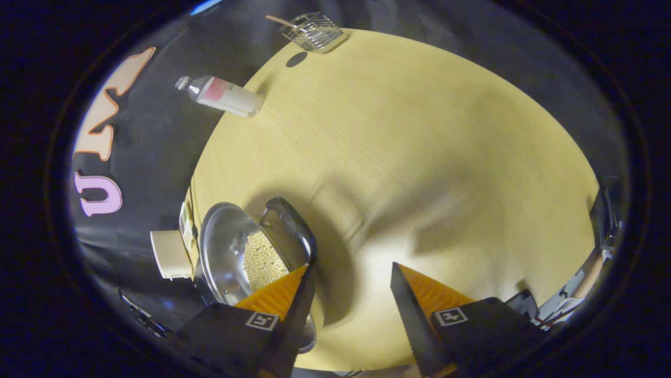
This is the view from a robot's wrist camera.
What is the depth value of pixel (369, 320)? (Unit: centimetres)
Estimated at 17.6 cm.
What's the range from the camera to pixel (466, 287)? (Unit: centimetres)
Roughly 12.9 cm from the viewpoint.
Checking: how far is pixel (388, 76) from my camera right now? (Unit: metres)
0.204 m or so.
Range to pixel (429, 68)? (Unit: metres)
It's 0.173 m away.
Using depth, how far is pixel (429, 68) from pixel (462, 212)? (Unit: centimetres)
Estimated: 21.0 cm.
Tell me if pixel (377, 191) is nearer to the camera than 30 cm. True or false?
true
